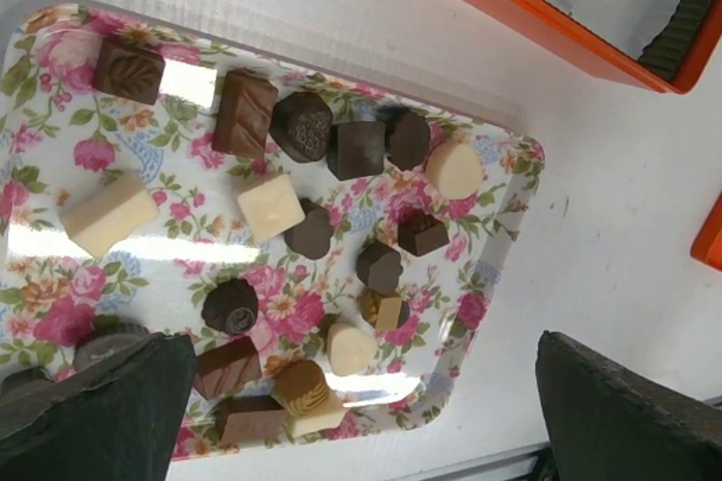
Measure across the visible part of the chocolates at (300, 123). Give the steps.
Physical size ≈ 3.2 cm
Edges: (294, 160), (307, 91)
Apparent size = √((307 - 294)² + (160 - 91)²) = 70 px
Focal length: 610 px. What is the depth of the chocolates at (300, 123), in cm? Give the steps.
Distance from the camera = focal length · physical size / apparent size = 610 · 3.2 / 70 = 27.9 cm
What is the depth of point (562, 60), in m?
0.37
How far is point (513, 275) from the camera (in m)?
0.44
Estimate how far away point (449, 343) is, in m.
0.43
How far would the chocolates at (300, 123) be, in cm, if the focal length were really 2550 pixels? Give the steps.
Distance from the camera = focal length · physical size / apparent size = 2550 · 3.2 / 70 = 116.6 cm
